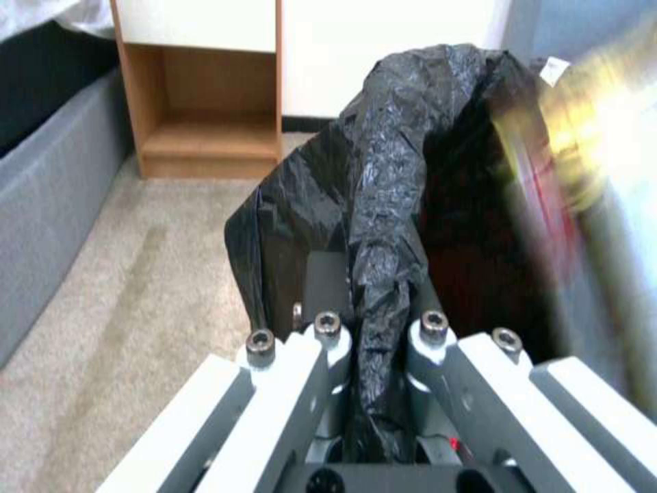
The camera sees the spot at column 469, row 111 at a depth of 15 cm.
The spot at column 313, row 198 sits 15 cm from the camera.
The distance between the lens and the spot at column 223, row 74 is 114 cm.
